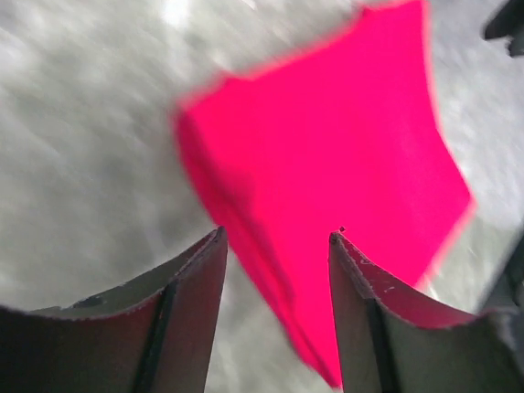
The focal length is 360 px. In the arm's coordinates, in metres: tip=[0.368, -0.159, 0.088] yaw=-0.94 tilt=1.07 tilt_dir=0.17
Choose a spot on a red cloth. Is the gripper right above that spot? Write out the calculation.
Red cloth: at (317, 143)
Where the gripper would land: (198, 228)
Error right in the picture ≈ 0.077 m
Error up in the picture ≈ 0.056 m
Picture right, in the arm's axes = (cos(yaw), sin(yaw)) = (cos(-0.94), sin(-0.94)) = (0.590, -0.808)
Picture up, in the arm's axes = (-sin(yaw), cos(yaw)) = (0.808, 0.590)
Move = error right × picture right + error up × picture up = 0.077 × (0.590, -0.808) + 0.056 × (0.808, 0.590) = (0.091, -0.029) m
Target = tip + move = (0.368, -0.159) + (0.091, -0.029) = (0.459, -0.188) m
Distance to move = √(0.091² + (-0.029)²) = 0.096 m
Lined up (within 0.02 m)? 0.096 ≥ 0.02, so no
